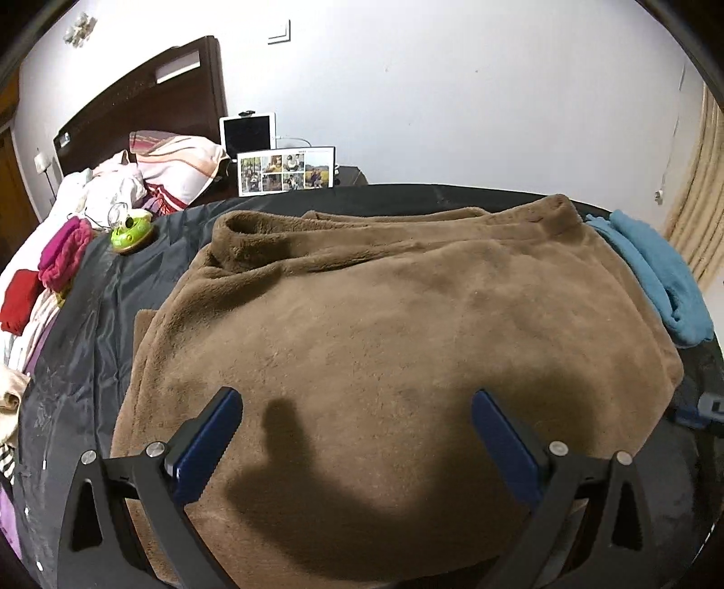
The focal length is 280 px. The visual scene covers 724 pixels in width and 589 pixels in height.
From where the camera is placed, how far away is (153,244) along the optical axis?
30.0 cm

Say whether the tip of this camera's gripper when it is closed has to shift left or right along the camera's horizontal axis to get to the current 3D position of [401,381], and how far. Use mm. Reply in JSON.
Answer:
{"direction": "right", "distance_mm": 24}

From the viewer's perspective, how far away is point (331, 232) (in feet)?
0.778

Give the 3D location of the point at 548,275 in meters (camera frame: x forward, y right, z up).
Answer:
(0.207, 0.172, 0.030)

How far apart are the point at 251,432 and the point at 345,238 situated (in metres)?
0.173

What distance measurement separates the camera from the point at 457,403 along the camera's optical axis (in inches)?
5.18

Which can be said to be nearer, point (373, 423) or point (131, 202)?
point (373, 423)

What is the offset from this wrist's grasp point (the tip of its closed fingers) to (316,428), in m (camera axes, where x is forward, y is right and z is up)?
(-0.004, -0.020, -0.024)

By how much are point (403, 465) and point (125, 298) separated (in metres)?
0.322

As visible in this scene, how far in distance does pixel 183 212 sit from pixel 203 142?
26.38 inches

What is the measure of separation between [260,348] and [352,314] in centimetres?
6.1

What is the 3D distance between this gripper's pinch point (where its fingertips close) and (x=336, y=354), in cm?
2.9

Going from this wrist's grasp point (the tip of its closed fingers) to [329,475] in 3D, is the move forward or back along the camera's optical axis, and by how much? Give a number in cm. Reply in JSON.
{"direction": "back", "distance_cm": 2.0}

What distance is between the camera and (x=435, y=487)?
104 millimetres

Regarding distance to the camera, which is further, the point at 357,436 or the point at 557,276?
the point at 557,276

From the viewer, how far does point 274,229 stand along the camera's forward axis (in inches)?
9.13

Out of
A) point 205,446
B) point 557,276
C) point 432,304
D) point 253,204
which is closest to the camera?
point 205,446

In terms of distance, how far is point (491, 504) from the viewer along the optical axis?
95 millimetres

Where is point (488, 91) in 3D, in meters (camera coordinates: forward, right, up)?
(0.594, 0.407, 0.675)

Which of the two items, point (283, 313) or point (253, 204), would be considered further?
point (253, 204)

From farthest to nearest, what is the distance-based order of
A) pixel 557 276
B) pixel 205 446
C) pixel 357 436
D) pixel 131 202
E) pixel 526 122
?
pixel 131 202
pixel 526 122
pixel 557 276
pixel 357 436
pixel 205 446

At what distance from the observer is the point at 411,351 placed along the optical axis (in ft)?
0.511

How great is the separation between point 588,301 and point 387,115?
84.2 cm

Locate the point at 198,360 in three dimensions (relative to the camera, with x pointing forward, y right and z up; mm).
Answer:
(145, -94, -31)

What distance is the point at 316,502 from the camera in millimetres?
101

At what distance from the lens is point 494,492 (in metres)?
0.098

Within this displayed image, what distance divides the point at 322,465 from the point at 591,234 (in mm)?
362
